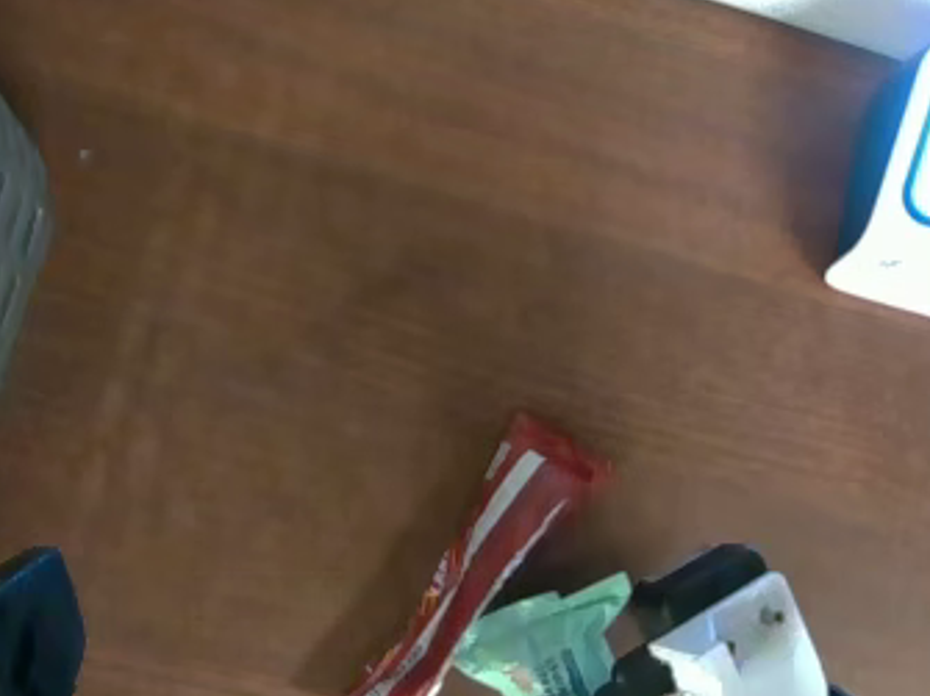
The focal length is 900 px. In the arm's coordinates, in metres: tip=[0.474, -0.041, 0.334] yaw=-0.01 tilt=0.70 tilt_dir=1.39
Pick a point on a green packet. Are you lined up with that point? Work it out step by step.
Green packet: at (537, 655)
Going straight down, the gripper lands at: (421, 509)
Offset right in the picture: about 0.051 m
Offset up in the picture: about -0.059 m
Picture right, in the arm's axes = (cos(yaw), sin(yaw)) = (cos(-0.01), sin(-0.01)) = (1.000, -0.010)
Picture up, in the arm's axes = (-sin(yaw), cos(yaw)) = (0.010, 1.000)
Move = offset right * picture right + offset up * picture up = 0.051 * (1.000, -0.010) + (-0.059) * (0.010, 1.000) = (0.050, -0.060) m
Target = tip + move = (0.474, -0.041) + (0.050, -0.060) = (0.524, -0.101) m
Distance to move = sqrt(0.050^2 + (-0.060)^2) = 0.078 m
Lined up (within 0.02 m)? 0.078 >= 0.02, so no
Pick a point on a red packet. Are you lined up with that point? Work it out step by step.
Red packet: at (542, 475)
Going straight down, the gripper lands at: (421, 509)
Offset right in the picture: about 0.058 m
Offset up in the picture: about 0.018 m
Picture right, in the arm's axes = (cos(yaw), sin(yaw)) = (cos(-0.01), sin(-0.01)) = (1.000, -0.010)
Picture up, in the arm's axes = (-sin(yaw), cos(yaw)) = (0.010, 1.000)
Move = offset right * picture right + offset up * picture up = 0.058 * (1.000, -0.010) + 0.018 * (0.010, 1.000) = (0.058, 0.017) m
Target = tip + move = (0.474, -0.041) + (0.058, 0.017) = (0.532, -0.024) m
Distance to move = sqrt(0.058^2 + 0.017^2) = 0.060 m
Lined up (within 0.02 m)? 0.060 >= 0.02, so no
